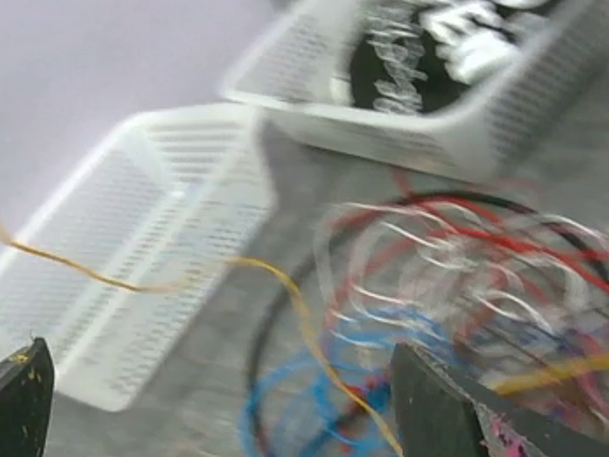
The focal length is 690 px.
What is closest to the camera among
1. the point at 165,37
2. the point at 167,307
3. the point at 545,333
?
the point at 545,333

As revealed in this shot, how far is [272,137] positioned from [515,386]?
0.477 metres

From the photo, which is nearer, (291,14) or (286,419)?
(286,419)

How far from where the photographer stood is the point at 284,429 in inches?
20.18

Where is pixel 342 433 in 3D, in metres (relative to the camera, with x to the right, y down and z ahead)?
(0.026, 0.145, 0.481)

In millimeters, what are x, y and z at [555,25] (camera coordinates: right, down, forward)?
(178, -144, 517)

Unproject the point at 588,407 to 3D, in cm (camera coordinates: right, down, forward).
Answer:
(16.5, 10.5, 41.1)

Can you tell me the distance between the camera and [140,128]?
2.673 ft

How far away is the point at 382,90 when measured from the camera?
1.972 ft

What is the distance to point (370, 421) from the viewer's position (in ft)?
1.570

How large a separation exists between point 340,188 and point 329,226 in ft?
0.176

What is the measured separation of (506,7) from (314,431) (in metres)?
0.352

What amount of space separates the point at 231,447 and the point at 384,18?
38.6 centimetres

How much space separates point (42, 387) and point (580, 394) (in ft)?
1.197

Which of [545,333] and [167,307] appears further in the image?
[167,307]

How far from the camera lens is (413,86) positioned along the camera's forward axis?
57.8cm

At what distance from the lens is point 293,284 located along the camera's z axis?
0.624 metres

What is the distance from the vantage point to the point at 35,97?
775 mm

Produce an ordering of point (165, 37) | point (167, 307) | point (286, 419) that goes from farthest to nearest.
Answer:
point (165, 37) > point (167, 307) > point (286, 419)

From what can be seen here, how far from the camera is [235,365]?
58.8cm

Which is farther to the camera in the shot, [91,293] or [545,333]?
[91,293]

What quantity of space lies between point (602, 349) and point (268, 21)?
68.1 centimetres

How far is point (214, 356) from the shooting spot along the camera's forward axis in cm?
61.0
